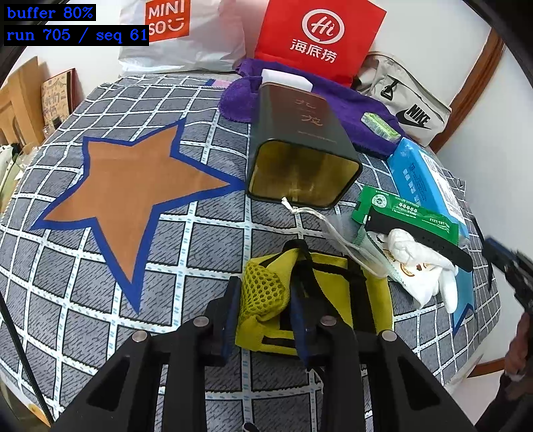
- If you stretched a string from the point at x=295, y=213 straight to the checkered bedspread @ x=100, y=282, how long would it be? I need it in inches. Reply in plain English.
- 6.2 inches
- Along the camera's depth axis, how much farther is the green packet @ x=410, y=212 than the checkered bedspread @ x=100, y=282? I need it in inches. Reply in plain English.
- That's about 2.4 inches.
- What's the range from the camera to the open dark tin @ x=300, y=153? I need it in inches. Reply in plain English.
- Depth: 5.0 inches.
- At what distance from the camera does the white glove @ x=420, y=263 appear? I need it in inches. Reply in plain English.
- That's 5.2 inches.
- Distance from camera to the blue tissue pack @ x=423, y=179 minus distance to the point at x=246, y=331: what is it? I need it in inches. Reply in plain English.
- Close to 3.5 inches.
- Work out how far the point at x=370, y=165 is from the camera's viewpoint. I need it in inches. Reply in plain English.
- Approximately 9.7 inches.
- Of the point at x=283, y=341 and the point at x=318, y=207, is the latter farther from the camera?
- yes
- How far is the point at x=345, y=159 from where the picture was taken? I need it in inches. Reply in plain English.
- 5.1 inches or so.
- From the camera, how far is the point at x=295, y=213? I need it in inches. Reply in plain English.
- Estimated at 6.6 inches.
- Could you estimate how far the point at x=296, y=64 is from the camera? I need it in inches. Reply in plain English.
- Looks like 12.4 inches.
